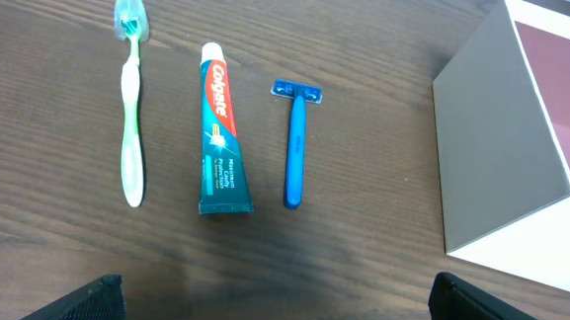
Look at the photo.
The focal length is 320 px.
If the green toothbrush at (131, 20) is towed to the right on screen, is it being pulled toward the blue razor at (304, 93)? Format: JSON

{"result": "yes"}

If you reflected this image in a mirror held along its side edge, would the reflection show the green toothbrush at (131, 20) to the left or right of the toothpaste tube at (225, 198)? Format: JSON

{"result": "right"}

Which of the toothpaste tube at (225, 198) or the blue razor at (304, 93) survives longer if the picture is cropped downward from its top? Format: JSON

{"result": "the toothpaste tube"}

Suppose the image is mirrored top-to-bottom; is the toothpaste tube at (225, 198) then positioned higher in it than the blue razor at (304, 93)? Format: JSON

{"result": "yes"}

